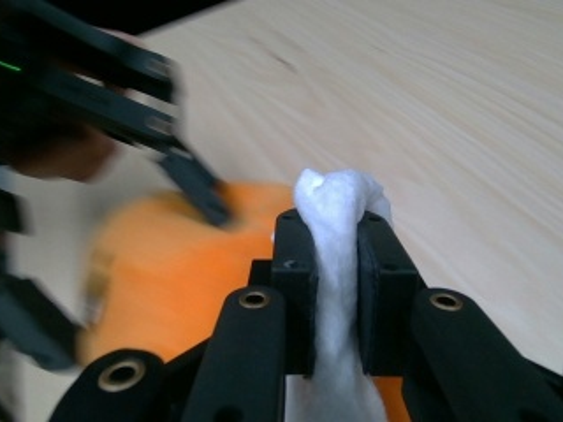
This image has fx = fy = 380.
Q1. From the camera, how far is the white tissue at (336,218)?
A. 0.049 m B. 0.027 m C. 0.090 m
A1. C. 0.090 m

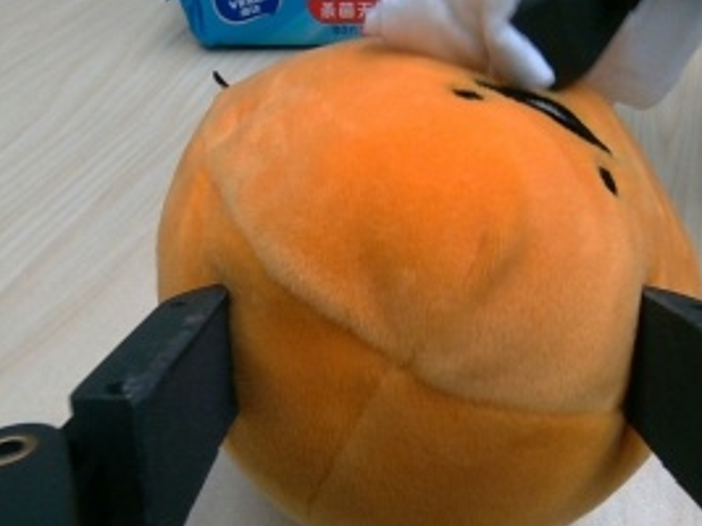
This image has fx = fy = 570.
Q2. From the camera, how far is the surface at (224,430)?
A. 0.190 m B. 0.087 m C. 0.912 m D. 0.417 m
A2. B. 0.087 m

